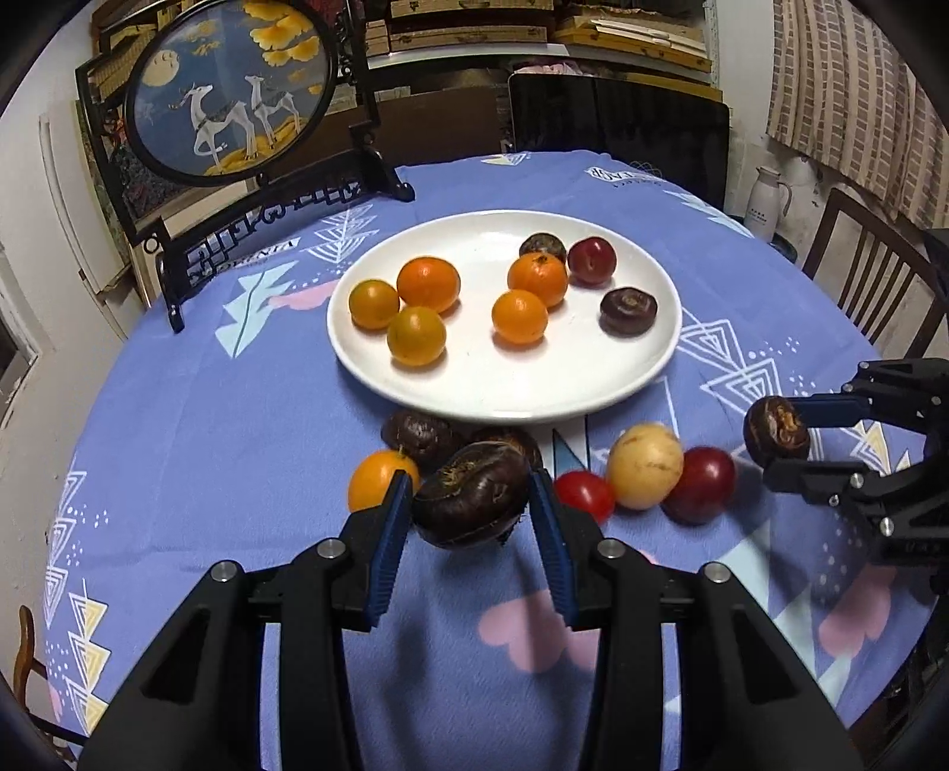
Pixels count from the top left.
Q1. Can you measure the white jug at (756, 223) to the dark chestnut at (475, 496)?
A1. About 1.522 meters

Q2. Can you measure the fruit-laden white plate at (578, 370) to the blue patterned cloth at (225, 437)?
A2. About 0.248 meters

Q3. Find the true width of the dark chestnut at (475, 496).
A3. About 0.042 meters

Q4. Pick the farther one: the white jug or the blue patterned cloth.
A4. The white jug

Q5. From where this photo was taken, how far away is the dark chestnut at (475, 496)?
A5. About 0.107 meters

